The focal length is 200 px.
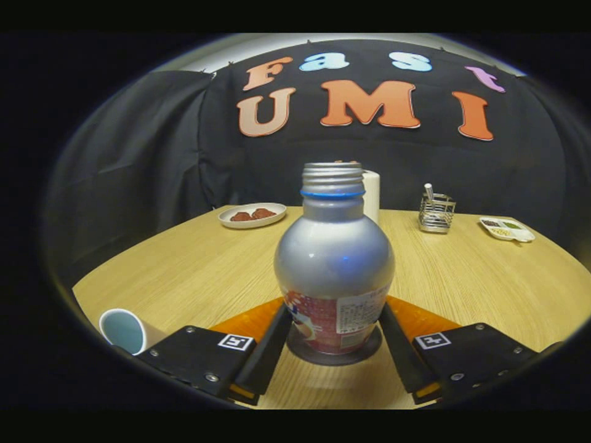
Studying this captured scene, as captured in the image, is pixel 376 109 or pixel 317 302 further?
pixel 376 109

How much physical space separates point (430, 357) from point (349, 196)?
94 millimetres

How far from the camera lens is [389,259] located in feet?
0.313

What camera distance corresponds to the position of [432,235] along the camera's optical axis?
16.50 inches

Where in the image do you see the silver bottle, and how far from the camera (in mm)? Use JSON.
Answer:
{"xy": [333, 271], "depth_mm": 88}

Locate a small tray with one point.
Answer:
(508, 228)

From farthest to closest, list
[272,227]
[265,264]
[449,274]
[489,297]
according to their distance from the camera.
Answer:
1. [272,227]
2. [265,264]
3. [449,274]
4. [489,297]

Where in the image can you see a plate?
(252, 215)

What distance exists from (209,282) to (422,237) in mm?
485

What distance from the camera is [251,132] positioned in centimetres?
86.8

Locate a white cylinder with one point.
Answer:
[370, 196]

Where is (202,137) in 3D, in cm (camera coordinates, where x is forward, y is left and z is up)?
(87.4, 51.7, 50.1)

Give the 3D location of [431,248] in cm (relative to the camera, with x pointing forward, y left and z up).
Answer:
(35.4, -29.3, -6.9)

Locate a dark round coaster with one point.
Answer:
(333, 356)

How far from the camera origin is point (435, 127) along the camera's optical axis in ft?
1.743

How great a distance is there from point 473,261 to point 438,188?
0.468 metres

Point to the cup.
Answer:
(126, 330)

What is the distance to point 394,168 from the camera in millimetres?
669

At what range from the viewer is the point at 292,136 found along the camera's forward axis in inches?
31.15

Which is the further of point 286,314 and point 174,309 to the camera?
point 174,309

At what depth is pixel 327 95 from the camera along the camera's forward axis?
664 millimetres

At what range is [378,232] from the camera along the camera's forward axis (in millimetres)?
99

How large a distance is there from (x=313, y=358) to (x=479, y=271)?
0.337 metres
